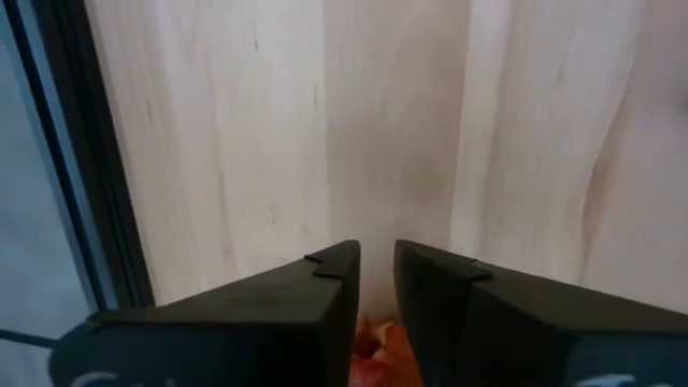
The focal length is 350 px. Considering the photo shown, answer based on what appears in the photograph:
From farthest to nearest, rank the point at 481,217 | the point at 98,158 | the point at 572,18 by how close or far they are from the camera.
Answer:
the point at 98,158, the point at 481,217, the point at 572,18

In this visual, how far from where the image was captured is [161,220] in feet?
0.508

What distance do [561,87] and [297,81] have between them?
0.083 m

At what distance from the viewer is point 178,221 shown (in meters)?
0.152

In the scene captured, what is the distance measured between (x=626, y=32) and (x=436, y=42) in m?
0.050

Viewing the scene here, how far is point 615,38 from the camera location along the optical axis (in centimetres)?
9.5

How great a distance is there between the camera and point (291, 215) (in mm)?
137

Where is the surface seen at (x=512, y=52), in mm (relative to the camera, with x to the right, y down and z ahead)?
(49, -43, 102)

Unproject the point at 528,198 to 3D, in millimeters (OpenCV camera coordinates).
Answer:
(59, 0, 113)

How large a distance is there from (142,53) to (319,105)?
73 millimetres

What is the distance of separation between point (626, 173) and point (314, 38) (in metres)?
0.106

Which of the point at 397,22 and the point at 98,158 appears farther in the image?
the point at 98,158

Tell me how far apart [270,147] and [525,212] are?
92 mm

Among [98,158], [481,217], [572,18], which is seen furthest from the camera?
[98,158]

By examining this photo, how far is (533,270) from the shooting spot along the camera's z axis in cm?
11.9

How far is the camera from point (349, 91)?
11.7 centimetres

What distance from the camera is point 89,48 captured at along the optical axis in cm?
13.4

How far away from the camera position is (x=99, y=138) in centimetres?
14.2

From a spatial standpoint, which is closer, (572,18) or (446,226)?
(572,18)

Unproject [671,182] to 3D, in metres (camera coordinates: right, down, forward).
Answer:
(0.096, -0.004, 0.102)

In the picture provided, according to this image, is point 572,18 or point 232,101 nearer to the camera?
point 572,18

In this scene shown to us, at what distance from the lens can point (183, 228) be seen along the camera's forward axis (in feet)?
0.502

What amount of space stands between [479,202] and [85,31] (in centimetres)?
16.0
